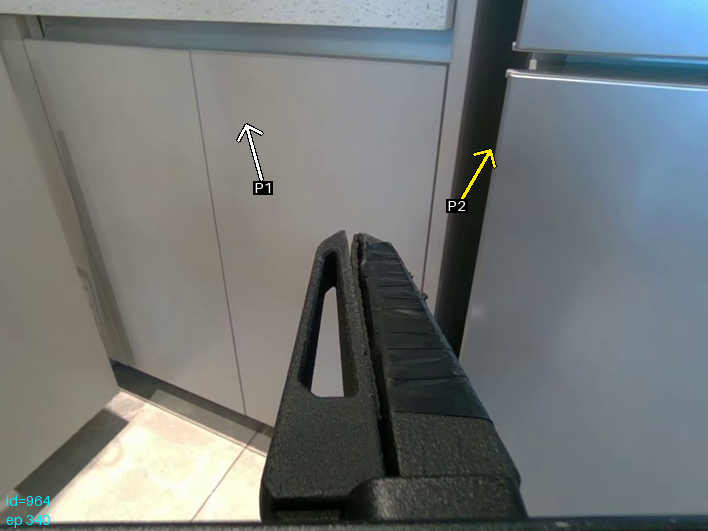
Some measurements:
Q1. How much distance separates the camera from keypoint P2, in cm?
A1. 40.7 centimeters

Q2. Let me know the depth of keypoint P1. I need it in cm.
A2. 56.1 centimeters

